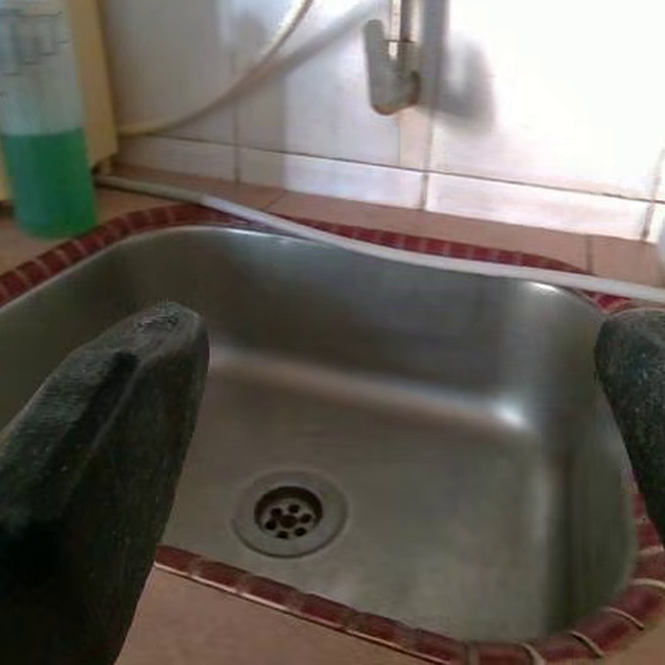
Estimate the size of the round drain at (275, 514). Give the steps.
Real size ≈ 7.8 cm
Edges: (236, 514), (344, 514)
Size in pixels = 344 − 236 = 108 px
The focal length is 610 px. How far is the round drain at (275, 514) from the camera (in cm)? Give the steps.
Distance from the camera = focal length × real size / size in pixels = 610 × 7.8 / 108 = 44.1 cm
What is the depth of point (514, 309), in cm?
45.5
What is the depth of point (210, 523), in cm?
43.2
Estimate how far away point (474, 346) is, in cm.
48.4
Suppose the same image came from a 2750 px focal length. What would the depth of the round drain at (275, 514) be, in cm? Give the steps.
Distance from the camera = focal length × real size / size in pixels = 2750 × 7.8 / 108 = 198.6 cm
